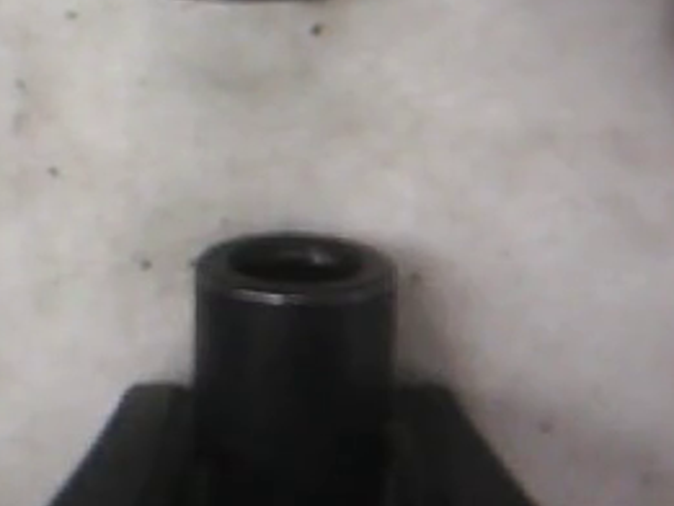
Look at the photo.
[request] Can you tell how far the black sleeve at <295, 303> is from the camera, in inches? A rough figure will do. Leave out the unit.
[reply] 4
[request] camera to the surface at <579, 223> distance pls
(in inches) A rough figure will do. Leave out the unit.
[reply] 4
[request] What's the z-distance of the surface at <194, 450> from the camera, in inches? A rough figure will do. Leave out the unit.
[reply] 4
